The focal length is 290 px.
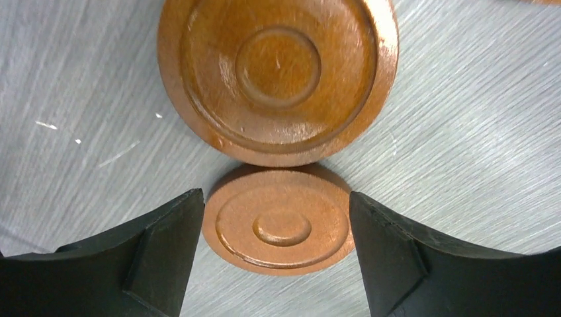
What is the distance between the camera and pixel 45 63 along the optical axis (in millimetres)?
142

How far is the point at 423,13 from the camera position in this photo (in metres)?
0.13

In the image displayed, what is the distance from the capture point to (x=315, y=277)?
0.823 feet

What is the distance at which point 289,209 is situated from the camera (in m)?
0.19

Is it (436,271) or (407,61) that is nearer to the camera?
(436,271)

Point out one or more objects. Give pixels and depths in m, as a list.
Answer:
- glossier coaster [278,72]: 0.136 m

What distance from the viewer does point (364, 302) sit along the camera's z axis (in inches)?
10.86

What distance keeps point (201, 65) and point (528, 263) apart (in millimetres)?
132

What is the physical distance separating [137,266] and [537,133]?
21.0 cm

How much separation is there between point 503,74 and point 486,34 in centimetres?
2.5

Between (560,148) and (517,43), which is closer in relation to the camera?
(517,43)

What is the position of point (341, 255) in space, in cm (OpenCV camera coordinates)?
(4.5, 7.1, 21.3)

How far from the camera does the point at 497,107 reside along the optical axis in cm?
15.3

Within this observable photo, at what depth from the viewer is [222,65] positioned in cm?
13.4

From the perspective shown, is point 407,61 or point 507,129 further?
point 507,129

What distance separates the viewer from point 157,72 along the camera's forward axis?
0.14 metres

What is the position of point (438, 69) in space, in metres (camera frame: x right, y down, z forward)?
(0.079, -0.046, 0.141)

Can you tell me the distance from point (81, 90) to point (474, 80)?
205 mm
